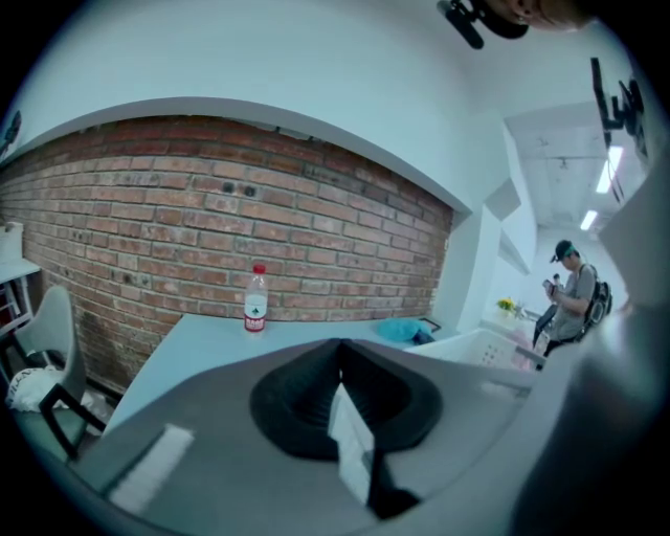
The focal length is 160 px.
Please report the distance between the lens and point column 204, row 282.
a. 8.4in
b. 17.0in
b
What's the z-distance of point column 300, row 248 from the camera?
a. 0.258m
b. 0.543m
b
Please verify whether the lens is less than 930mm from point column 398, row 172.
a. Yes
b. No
a
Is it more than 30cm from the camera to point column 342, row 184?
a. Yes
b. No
a
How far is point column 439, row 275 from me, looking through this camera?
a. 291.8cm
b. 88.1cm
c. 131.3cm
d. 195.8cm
b
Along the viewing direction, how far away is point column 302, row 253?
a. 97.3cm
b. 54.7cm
b
